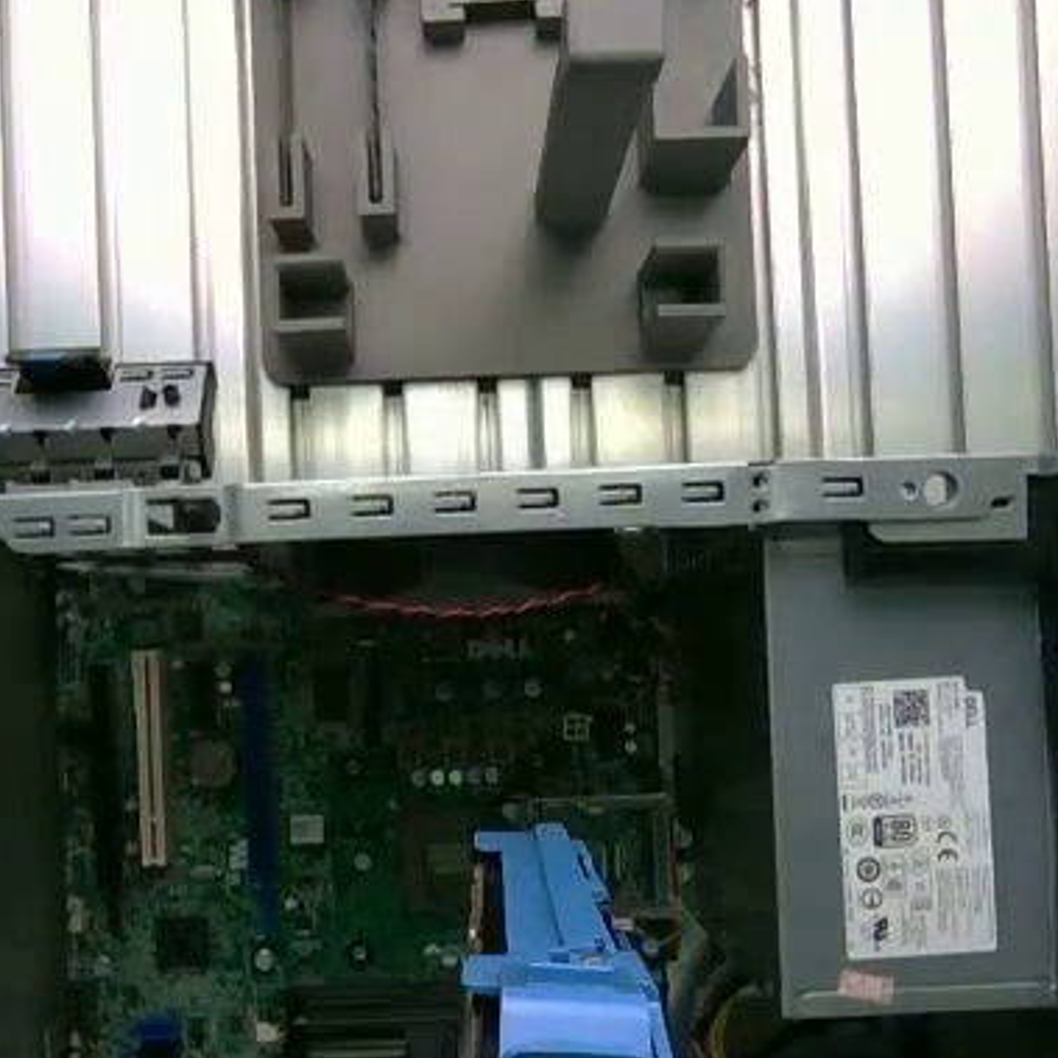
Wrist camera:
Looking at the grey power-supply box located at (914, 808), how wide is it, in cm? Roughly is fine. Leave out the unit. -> 8
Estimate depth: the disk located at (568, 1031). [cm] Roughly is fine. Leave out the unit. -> 13
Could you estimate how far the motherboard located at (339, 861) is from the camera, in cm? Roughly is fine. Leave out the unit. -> 45
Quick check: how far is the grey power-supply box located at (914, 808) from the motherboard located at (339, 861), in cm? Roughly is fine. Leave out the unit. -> 23
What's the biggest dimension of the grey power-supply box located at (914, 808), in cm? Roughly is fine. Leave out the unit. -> 12
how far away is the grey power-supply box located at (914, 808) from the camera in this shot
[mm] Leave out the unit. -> 309
